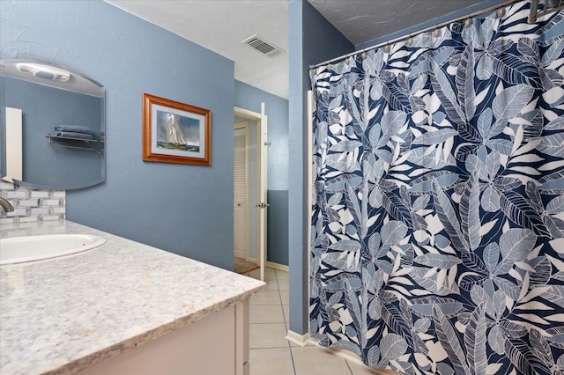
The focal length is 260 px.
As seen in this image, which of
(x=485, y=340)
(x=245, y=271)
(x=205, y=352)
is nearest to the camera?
(x=205, y=352)

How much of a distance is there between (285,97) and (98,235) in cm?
297

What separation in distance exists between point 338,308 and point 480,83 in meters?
1.45

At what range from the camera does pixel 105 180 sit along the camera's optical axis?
5.76 feet

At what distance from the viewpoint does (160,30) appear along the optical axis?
2.04 metres

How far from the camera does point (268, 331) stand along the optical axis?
6.50 ft

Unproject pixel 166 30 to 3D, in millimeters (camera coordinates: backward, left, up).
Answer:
(-2068, 928, 1260)

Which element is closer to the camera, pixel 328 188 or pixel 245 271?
pixel 328 188

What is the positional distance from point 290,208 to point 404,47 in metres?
1.19

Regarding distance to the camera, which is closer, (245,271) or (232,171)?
(232,171)

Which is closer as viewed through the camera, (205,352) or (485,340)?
(205,352)

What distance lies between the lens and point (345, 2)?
1.80 metres

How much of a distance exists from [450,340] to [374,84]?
140cm

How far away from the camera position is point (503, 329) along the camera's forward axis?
45.2 inches

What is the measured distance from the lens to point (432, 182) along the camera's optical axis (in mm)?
1309

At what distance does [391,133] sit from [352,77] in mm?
443

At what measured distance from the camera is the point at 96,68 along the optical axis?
171cm

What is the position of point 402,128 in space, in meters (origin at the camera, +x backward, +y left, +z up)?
(-1.41, -0.66, 0.32)

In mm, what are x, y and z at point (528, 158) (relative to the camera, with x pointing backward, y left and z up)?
(-1101, -1050, 122)

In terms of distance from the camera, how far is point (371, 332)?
4.85ft

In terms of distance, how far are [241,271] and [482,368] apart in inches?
101

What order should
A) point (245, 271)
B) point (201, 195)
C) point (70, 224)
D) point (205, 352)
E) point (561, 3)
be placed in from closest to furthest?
point (205, 352), point (561, 3), point (70, 224), point (201, 195), point (245, 271)

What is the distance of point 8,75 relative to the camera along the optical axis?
1398 mm
